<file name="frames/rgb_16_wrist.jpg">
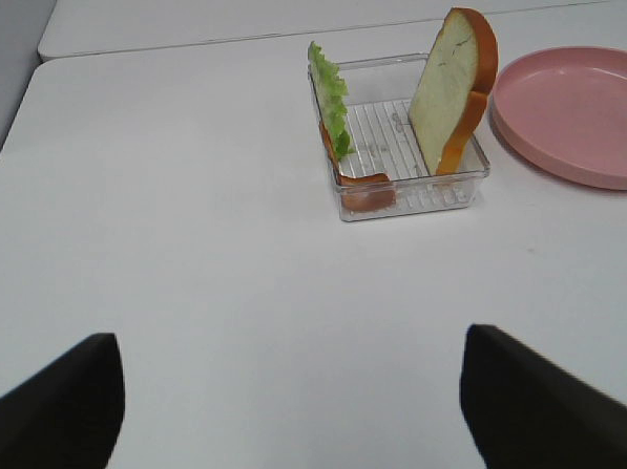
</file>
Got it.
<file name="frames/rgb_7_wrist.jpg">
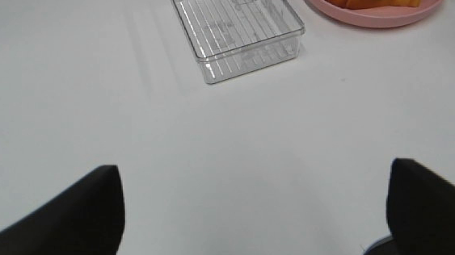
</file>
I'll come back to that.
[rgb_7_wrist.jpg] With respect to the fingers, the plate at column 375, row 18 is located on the right.
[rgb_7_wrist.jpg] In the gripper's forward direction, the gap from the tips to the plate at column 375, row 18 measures 401 mm.
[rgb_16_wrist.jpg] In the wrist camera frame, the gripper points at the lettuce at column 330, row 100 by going up.
